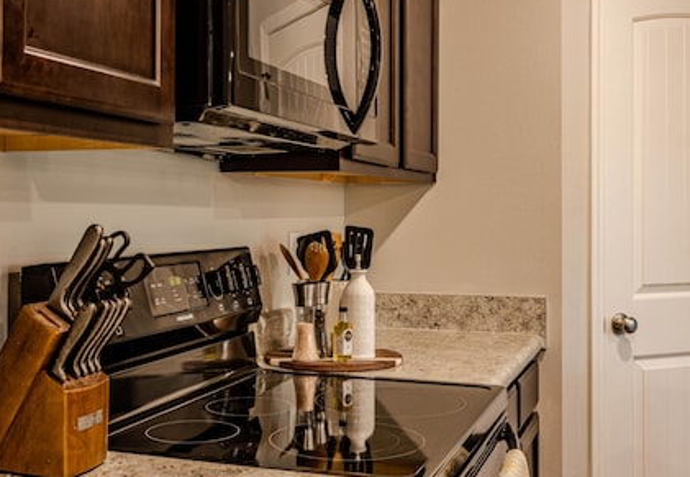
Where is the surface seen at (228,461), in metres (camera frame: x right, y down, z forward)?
(-0.17, 0.32, 1.24)

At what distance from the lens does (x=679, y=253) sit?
2.80 m

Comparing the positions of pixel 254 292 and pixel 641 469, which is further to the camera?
pixel 641 469

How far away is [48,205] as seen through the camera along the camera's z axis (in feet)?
4.73

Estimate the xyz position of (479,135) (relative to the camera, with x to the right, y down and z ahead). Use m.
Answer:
(0.42, -0.32, 2.74)

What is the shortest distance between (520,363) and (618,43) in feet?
3.64

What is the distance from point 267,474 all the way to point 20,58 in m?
0.63

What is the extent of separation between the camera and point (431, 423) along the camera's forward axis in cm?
155

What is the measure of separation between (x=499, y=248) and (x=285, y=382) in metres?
1.07

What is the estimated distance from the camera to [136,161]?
5.60ft

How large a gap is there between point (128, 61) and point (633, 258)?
6.68ft

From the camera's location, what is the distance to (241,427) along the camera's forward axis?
4.82 feet

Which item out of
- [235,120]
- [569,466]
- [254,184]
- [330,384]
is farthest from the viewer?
[569,466]

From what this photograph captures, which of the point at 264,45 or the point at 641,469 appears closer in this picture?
the point at 264,45

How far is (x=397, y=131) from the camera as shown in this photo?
2.34 metres

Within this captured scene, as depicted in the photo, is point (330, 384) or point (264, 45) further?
point (330, 384)

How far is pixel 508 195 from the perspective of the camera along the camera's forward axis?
271cm

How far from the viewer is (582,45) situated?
2.68 meters

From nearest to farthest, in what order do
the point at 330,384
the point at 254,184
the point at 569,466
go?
the point at 330,384 < the point at 254,184 < the point at 569,466

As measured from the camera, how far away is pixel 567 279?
105 inches

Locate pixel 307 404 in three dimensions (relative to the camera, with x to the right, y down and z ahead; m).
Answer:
(-0.07, 0.32, 1.67)

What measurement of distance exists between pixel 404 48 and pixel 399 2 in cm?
12

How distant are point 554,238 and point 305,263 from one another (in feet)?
2.90
